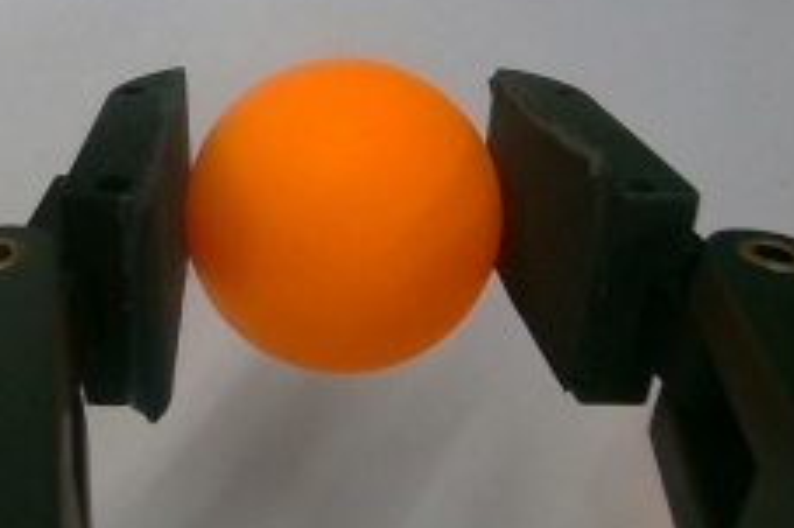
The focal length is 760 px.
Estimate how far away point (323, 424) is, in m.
0.15
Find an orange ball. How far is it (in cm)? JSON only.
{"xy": [344, 194], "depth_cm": 8.7}
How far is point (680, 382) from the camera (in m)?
0.08
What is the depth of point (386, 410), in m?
0.15
